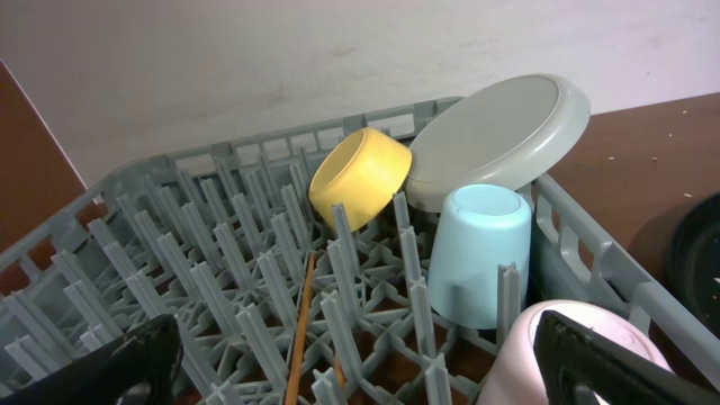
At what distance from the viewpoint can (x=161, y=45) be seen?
54.7 centimetres

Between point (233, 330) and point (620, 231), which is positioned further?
point (620, 231)

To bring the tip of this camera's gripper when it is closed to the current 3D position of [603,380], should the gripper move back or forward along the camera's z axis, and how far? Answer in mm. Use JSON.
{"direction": "back", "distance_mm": 26}

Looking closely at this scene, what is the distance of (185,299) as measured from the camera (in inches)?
14.01

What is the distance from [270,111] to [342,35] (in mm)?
165

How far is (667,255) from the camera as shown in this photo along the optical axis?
0.294 metres

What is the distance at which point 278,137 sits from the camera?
19.76 inches

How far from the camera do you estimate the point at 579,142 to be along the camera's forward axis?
51.8 centimetres

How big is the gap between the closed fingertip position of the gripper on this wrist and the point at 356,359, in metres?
0.164

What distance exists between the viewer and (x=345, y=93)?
0.576 metres

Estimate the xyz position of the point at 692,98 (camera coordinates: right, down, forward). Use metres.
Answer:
(0.519, -0.164, 0.566)

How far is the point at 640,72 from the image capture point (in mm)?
550

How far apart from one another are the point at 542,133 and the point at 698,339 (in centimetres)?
16.6

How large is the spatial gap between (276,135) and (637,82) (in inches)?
21.81

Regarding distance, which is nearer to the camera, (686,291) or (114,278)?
(686,291)

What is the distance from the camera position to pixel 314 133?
49.5cm

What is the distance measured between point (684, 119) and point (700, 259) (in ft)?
1.065

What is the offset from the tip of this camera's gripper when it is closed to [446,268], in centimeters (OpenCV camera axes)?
(6.1, 1.2, 16.1)

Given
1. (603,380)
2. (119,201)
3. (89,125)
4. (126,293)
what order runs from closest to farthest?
(603,380)
(126,293)
(119,201)
(89,125)

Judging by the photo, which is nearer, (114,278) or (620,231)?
(620,231)

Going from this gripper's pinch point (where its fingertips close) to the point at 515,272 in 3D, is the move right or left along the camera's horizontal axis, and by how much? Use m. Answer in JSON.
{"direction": "right", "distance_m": 0.088}

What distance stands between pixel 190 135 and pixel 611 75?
67.9 centimetres

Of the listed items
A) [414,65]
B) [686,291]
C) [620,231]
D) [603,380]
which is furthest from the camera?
[414,65]

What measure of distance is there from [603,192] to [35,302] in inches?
23.20

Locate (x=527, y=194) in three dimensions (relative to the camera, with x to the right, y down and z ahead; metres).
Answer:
(0.133, -0.008, 0.292)

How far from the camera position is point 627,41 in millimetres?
529

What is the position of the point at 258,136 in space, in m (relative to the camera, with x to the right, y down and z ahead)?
(-0.141, -0.092, 0.501)
